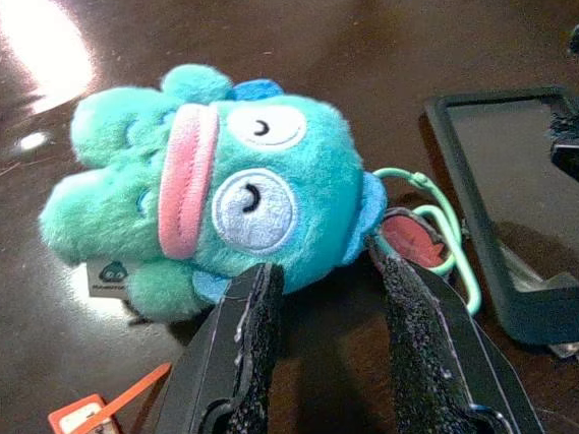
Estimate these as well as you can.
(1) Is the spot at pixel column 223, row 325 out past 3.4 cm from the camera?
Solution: Yes
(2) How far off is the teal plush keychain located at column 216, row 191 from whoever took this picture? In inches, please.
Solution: Approximately 4.4 in.
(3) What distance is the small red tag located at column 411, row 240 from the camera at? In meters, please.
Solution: The depth is 0.147 m.
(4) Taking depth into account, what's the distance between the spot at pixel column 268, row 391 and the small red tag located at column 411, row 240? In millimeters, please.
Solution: Around 83 mm, point to point.
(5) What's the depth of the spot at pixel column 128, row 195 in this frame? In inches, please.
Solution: It's roughly 4.4 in from the lens.
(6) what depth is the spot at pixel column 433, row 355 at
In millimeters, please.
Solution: Maybe 74 mm.
